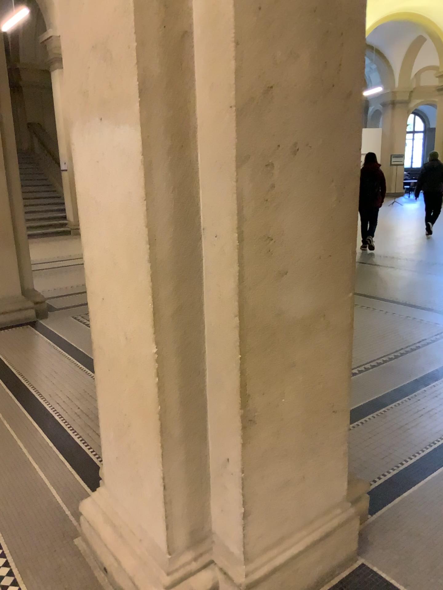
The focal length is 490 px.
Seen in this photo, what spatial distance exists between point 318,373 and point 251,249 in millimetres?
563

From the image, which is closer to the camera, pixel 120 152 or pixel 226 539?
pixel 120 152

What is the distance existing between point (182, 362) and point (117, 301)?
1.01ft

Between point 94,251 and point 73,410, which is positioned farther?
point 73,410

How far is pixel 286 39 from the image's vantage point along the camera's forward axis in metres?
1.35

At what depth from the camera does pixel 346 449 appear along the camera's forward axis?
8.99ft

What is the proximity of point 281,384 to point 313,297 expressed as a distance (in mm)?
307

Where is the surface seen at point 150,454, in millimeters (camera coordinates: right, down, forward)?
(-238, 560, 1653)

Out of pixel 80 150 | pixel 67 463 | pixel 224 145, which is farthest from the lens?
pixel 67 463

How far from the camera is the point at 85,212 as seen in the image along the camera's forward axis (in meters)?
1.79

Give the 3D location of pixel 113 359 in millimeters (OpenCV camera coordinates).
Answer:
(-391, 259, 1780)

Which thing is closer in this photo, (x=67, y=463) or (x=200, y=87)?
(x=200, y=87)

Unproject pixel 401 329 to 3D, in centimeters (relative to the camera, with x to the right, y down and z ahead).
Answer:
(171, 39, 461)

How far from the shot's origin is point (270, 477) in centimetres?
163

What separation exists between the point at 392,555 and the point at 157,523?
1016mm

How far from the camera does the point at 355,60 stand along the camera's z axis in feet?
5.02

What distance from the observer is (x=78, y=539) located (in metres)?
2.15

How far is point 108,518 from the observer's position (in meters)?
1.99

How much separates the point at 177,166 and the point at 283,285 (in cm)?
48

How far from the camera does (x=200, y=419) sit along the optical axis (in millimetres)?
1641

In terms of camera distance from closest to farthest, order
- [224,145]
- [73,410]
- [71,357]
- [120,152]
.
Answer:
[224,145]
[120,152]
[73,410]
[71,357]

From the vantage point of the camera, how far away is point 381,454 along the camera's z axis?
2.69 metres

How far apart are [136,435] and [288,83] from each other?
4.12 feet
